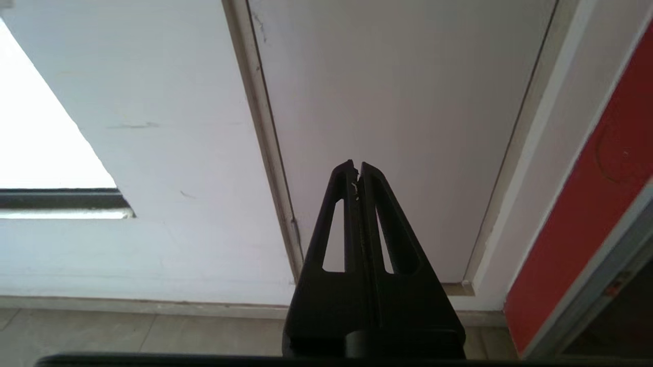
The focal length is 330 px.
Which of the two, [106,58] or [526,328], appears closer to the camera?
[106,58]

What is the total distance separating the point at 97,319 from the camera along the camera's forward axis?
4.162ft

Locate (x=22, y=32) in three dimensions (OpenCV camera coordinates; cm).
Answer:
(-55.0, -27.8, 59.9)

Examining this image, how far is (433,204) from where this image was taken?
0.84 meters

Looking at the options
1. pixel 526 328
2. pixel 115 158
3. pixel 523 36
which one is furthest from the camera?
pixel 526 328

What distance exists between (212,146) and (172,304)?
78.0cm

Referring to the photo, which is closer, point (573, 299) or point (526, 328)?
point (573, 299)

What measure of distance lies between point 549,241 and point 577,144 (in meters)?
0.24

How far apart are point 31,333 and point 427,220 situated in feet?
4.99

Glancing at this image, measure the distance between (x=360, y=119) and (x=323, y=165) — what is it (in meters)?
0.15

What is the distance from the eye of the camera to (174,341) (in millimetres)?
1184

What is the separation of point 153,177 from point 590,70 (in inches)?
36.38

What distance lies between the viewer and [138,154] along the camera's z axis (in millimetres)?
764

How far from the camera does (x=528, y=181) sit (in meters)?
0.72

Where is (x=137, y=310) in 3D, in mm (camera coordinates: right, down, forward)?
(-717, 472, 1254)

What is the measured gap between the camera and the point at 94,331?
4.055 ft

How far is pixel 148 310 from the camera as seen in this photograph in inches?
49.21

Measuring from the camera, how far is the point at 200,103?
0.67 meters

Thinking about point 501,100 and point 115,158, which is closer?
point 501,100

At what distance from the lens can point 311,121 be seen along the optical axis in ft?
2.33

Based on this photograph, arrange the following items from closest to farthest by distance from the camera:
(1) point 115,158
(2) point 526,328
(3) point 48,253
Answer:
(1) point 115,158 < (2) point 526,328 < (3) point 48,253

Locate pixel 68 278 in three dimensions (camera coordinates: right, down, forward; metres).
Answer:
(-0.929, 0.330, 1.183)

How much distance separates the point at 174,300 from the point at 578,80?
1.33 meters
